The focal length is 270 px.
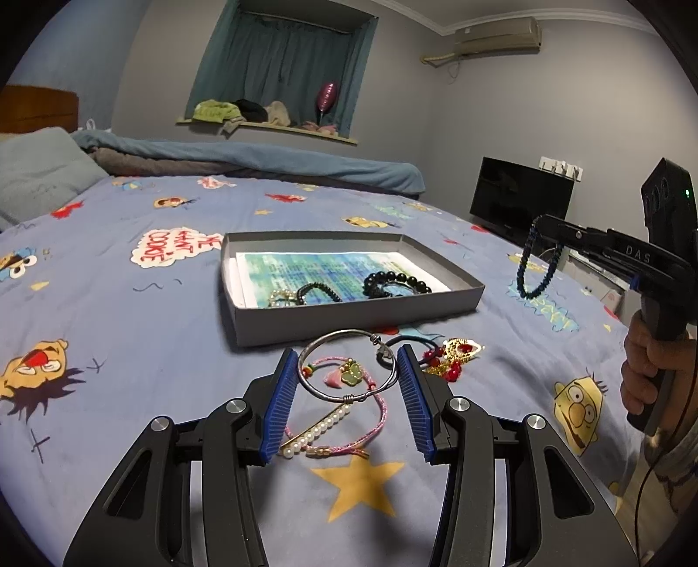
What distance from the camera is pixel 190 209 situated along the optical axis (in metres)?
0.503

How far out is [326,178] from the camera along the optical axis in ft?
3.747

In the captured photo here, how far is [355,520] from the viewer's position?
97 millimetres

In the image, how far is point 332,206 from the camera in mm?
746

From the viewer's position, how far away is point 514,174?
135.1cm

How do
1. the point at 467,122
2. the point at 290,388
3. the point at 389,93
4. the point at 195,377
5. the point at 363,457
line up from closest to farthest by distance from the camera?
the point at 290,388
the point at 363,457
the point at 195,377
the point at 467,122
the point at 389,93

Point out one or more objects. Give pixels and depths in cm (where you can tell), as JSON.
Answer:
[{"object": "pink cord bracelet", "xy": [375, 419]}, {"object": "shallow grey box", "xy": [349, 325]}, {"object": "blue cartoon sheet", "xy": [175, 327], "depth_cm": 19.2}, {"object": "dark hair tie", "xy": [406, 338]}, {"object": "pearl bar", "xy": [323, 425], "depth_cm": 14.5}, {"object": "silver bangle", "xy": [349, 398]}]

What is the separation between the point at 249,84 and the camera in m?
1.997

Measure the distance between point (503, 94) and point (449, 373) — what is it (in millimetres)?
2306

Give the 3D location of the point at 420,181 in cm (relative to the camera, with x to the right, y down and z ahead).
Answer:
(37.0, -56.7, 130.2)

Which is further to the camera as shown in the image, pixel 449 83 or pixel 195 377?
pixel 449 83

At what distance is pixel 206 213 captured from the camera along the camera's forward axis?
492 millimetres

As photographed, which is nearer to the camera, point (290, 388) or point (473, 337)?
point (290, 388)

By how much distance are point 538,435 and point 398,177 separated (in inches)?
53.68

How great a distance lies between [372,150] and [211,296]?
2.477 metres

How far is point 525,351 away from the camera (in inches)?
9.88

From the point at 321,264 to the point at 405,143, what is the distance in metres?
2.529

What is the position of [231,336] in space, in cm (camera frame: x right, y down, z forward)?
(-9.7, 3.9, 20.3)
